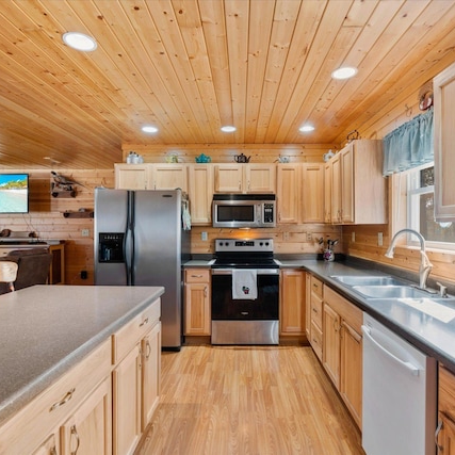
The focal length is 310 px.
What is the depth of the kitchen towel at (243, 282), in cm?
337.7
